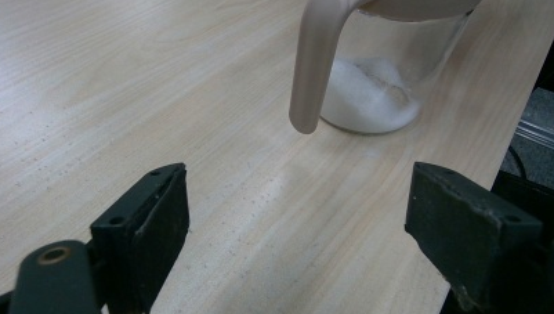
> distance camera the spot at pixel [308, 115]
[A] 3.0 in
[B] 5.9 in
[B]
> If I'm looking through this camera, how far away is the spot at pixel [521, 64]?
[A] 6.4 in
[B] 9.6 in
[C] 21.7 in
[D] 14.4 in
[B]
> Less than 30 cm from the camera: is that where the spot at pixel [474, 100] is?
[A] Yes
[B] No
[A]
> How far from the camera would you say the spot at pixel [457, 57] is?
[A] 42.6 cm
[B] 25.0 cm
[B]
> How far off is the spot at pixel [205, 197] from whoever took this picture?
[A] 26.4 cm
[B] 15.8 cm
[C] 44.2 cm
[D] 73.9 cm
[B]
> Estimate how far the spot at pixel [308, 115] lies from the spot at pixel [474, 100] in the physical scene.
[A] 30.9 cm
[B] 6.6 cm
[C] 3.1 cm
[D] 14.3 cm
[D]
